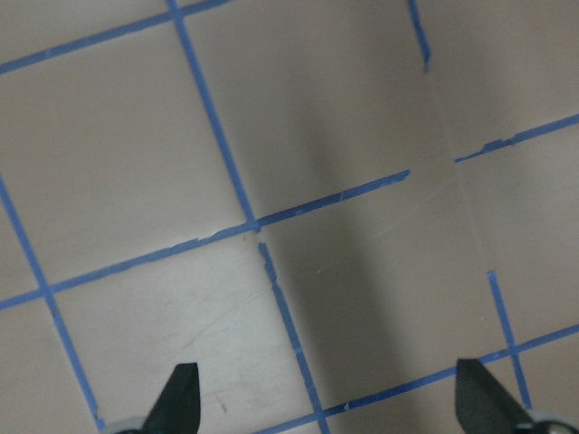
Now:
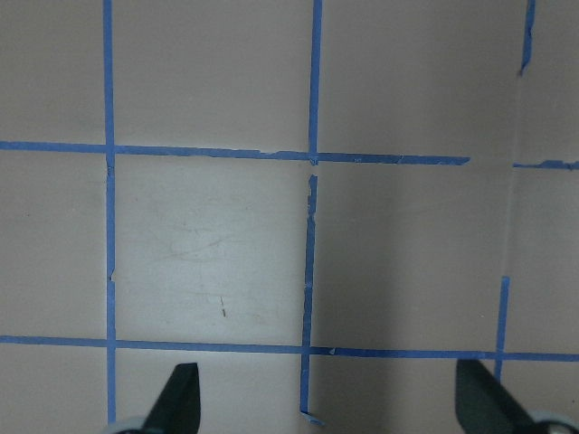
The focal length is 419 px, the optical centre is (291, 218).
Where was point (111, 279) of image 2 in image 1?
[98, 417]
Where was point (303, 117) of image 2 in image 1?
[229, 188]
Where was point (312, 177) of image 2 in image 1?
[261, 245]
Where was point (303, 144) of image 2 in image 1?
[239, 216]
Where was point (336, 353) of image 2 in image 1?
[351, 406]
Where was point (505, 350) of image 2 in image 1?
[516, 342]
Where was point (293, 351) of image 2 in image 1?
[307, 420]
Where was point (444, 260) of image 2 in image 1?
[423, 278]
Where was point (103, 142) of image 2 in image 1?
[36, 287]
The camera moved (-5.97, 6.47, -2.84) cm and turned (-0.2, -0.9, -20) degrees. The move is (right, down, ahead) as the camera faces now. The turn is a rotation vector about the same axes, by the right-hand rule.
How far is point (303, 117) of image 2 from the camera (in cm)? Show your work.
Match in image 1: (229, 188)
Lens distortion: small
Without the rotation = (229, 188) rotated by (0.2, 0.9, 20) degrees = (250, 168)
Disparity in x = 250 − 303 = -53 px
Pixels from centre = 250 − 291 = -41 px
Depth = (focal length × move right − pixels from centre × move ahead) / disparity = (419 × (-5.97) − (-41) × (-2.84)) / (-53) = (-2501.43 − 116.44) / (-53) = -2617.87 / (-53) = 49.4 cm
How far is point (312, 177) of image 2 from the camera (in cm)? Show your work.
Match in image 1: (261, 245)
Lens distortion: small
Without the rotation = (261, 245) rotated by (0.2, 0.9, 20) degrees = (260, 233)
Disparity in y = 233 − 177 = 56 px
Pixels from centre = 233 − 218 = 15 px
Depth = (focal length × move down − pixels from centre × move ahead) / disparity = (419 × 6.47 − 15 × (-2.84)) / 56 = (2710.93 − (-42.6)) / 56 = 2753.53 / 56 = 49.2 cm
